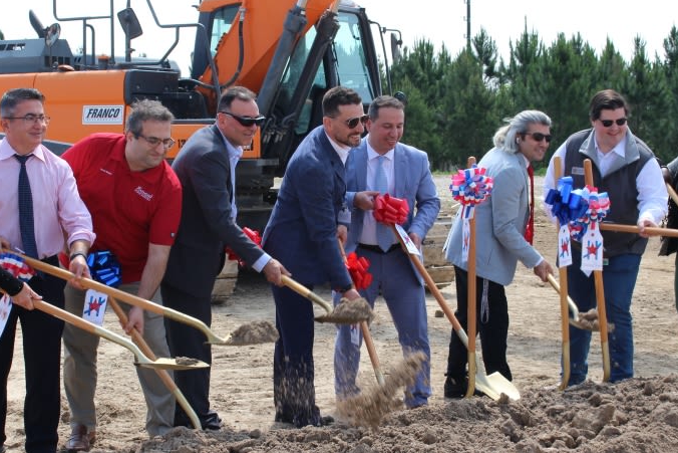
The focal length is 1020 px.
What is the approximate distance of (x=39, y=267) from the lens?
457cm

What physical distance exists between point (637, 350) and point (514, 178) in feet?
8.64

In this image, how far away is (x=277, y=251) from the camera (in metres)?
5.48

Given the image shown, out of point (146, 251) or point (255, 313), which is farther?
point (255, 313)

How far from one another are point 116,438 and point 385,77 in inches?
233

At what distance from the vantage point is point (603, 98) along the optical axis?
5.86 m

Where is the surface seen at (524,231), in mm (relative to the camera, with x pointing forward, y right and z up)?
(6085, 1101, -30)

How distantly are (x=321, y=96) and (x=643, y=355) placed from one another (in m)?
4.05

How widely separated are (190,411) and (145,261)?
87cm

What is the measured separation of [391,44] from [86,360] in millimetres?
5736

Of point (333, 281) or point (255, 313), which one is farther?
point (255, 313)

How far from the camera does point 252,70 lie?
9.62 meters

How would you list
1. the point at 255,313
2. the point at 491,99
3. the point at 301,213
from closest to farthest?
1. the point at 301,213
2. the point at 255,313
3. the point at 491,99

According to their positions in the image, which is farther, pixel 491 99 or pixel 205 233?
pixel 491 99

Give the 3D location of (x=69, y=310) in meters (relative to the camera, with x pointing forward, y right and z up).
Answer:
(5.26, -1.39, -0.44)

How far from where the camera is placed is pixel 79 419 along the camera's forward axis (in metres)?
5.33

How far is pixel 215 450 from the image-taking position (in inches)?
168

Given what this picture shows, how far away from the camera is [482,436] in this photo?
450 centimetres

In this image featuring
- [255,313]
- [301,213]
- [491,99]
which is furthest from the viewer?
[491,99]

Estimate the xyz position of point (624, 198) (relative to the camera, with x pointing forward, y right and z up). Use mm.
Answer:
(5942, 1656, 162)

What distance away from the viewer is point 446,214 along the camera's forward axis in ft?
35.6

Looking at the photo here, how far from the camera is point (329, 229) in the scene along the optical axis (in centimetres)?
522

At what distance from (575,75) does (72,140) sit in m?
24.8
